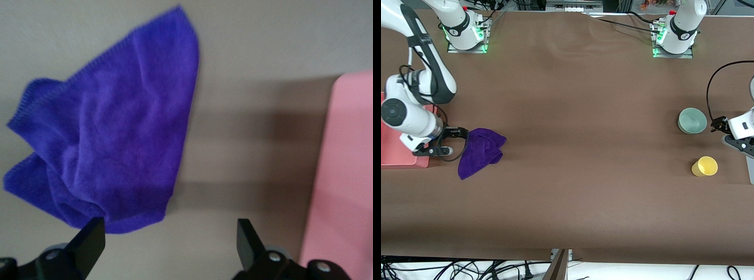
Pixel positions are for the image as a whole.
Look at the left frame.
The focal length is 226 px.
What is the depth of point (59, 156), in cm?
21.9
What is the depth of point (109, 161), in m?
0.20
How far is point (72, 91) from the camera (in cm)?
21.2
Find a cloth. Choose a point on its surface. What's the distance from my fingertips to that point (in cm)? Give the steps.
Where the fingertips would meet: pixel (173, 222), depth ≈ 16.4 cm
Cloth: pixel (117, 140), depth ≈ 20.8 cm
Forward = object depth - fingertip depth = 20.8 - 16.4 = 4.4 cm
Right of the fingertips ≈ -5.4 cm
Down from the fingertips ≈ -6.0 cm
Total distance = √(forward² + right² + down²) = √(4.4² + (-5.4)² + (-6.0)²) = 9.2 cm
